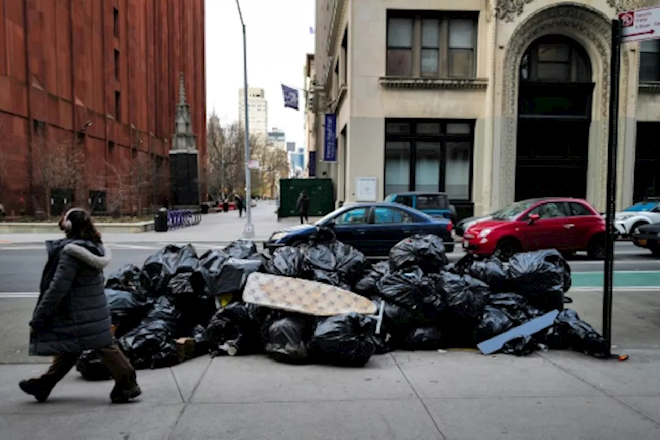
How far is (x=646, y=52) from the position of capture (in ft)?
72.9

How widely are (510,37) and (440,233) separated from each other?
43.1 ft

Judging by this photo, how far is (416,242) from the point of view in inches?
237

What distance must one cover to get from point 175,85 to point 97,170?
91.4ft

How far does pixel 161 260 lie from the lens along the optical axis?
611cm

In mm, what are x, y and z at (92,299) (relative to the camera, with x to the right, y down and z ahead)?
(-1821, 606, 3744)

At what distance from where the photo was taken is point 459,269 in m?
6.51

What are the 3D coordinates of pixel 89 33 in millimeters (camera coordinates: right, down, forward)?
(-17166, -13302, 34906)

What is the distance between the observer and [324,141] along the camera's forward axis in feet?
94.2

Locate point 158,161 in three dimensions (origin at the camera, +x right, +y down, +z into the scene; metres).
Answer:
(-17.21, -5.82, 49.09)

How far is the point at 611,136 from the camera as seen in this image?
5.11 m

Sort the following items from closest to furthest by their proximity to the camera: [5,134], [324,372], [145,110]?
1. [324,372]
2. [5,134]
3. [145,110]

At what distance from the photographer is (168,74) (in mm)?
55625

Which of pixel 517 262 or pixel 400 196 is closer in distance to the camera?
pixel 517 262

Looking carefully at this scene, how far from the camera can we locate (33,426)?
11.6 feet

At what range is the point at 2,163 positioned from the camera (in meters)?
23.5

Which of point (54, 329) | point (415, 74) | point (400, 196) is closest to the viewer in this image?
point (54, 329)

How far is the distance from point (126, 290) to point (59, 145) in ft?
83.7

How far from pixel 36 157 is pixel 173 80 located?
115 ft

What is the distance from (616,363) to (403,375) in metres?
2.24

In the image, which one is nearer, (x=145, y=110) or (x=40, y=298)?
(x=40, y=298)

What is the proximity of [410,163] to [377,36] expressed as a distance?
5621mm

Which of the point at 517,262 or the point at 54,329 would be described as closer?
the point at 54,329
